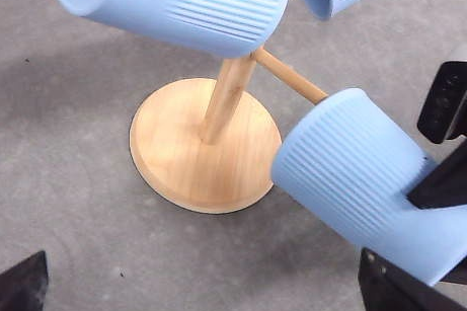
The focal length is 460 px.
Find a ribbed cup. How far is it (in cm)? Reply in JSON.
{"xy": [347, 164], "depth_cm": 25.8}
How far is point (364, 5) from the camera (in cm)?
62.7
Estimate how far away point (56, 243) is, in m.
0.381
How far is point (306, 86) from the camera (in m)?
0.304
